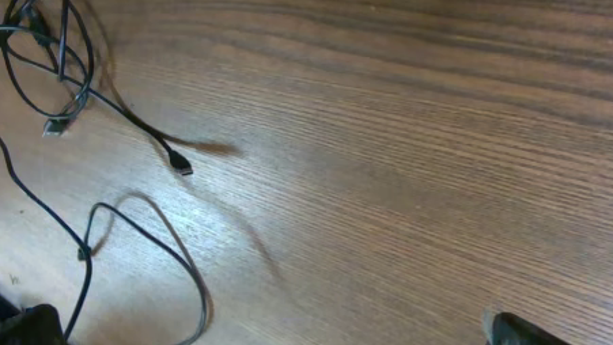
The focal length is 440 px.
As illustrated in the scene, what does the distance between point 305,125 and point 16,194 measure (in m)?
0.350

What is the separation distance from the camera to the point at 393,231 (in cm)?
21.8

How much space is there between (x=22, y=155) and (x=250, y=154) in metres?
0.278

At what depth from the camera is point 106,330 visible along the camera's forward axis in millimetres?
385

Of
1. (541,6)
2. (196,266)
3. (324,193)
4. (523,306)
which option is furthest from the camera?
(196,266)

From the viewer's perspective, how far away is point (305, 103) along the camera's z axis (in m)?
0.228

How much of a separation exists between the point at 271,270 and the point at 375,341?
0.233 ft

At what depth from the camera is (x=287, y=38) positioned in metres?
0.224

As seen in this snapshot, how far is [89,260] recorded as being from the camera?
0.374m

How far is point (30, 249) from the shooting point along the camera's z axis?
433 mm

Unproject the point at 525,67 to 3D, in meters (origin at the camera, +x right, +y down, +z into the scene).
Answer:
(0.084, -0.040, 0.173)

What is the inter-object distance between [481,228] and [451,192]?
0.020 m

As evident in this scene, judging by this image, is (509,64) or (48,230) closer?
(509,64)

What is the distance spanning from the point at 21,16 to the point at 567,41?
387 millimetres

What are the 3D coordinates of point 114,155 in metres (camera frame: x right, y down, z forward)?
(-0.144, -0.013, 0.323)

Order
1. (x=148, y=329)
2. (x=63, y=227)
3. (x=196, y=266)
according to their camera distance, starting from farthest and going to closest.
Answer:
(x=63, y=227), (x=148, y=329), (x=196, y=266)

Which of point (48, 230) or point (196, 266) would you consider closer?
point (196, 266)

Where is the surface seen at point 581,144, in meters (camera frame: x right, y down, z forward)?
(0.102, -0.010, 0.170)

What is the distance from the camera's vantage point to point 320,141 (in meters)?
0.228

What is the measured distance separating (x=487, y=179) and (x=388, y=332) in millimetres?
96

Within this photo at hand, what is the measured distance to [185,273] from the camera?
0.309 m

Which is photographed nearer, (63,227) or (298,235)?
(298,235)

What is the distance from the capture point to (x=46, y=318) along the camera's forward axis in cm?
8.5
